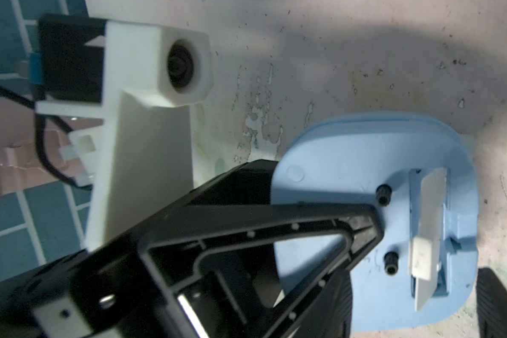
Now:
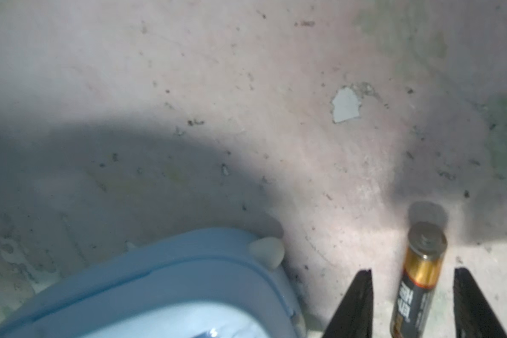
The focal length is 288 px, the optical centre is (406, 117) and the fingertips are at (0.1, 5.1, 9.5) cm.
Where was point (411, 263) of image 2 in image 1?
out of view
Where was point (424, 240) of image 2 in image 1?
out of view
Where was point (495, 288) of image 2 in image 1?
out of view
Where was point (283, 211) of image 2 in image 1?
[492, 148]
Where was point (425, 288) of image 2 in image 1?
out of view
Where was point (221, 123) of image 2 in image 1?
[480, 67]
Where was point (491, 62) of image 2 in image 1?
out of view
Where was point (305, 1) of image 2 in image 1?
out of view
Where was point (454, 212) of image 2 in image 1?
out of view
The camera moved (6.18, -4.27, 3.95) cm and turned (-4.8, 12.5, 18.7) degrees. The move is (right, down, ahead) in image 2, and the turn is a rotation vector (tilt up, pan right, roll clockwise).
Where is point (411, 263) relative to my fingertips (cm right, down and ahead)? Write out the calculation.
Same point in image 1: out of view, so can't triangulate
Depth ≈ 9.7 cm
Right of the camera ≈ 0.2 cm
Down from the camera ≈ 4.6 cm
From the fingertips = (right, down, depth) − fingertips = (0.2, 4.6, 9.7) − (0.1, 5.1, 9.5) = (0.1, -0.5, 0.2) cm
Between the fingers? yes
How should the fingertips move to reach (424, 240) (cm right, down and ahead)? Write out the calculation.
Same point in image 1: out of view, so can't triangulate
Depth ≈ 9.9 cm
Right of the camera ≈ 0.6 cm
Down from the camera ≈ 3.9 cm
From the fingertips = (right, down, depth) − fingertips = (0.6, 3.9, 9.9) − (0.1, 5.1, 9.5) = (0.5, -1.2, 0.4) cm
Between the fingers? maybe
